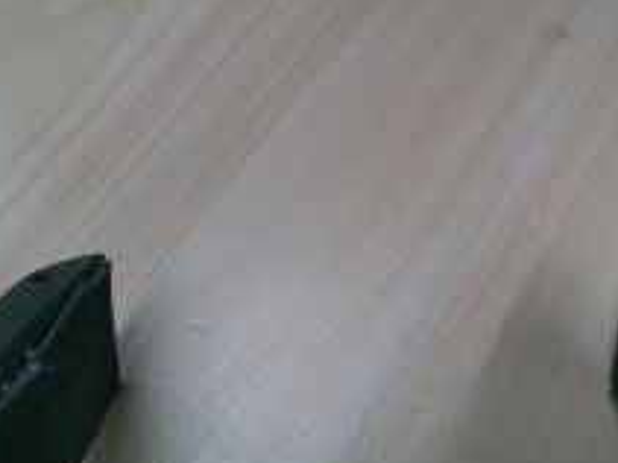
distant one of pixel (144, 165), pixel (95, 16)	pixel (95, 16)
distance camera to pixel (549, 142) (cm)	12.9
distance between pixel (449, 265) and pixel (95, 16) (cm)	9.8
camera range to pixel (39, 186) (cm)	12.3
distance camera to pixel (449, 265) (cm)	11.5
